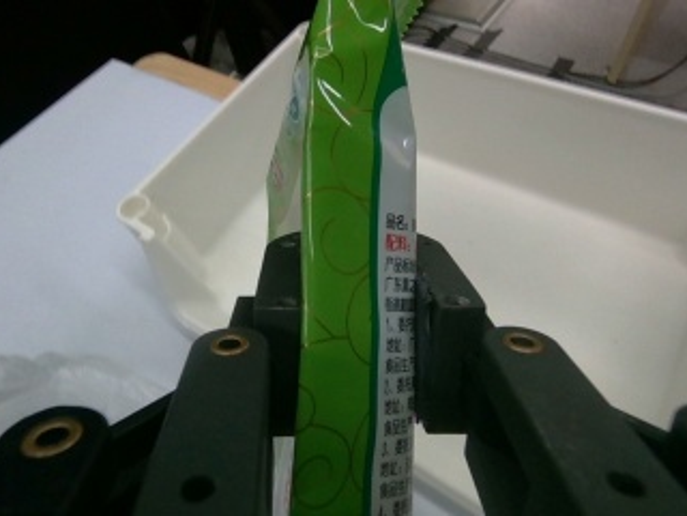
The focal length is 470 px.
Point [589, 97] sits 0.258 meters from the camera.
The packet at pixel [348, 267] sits 0.079 meters from the camera.
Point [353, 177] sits 0.079 meters from the camera.
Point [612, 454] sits 0.053 meters from the camera.
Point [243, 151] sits 0.317 meters from the camera.
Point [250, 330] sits 0.075 meters from the camera.
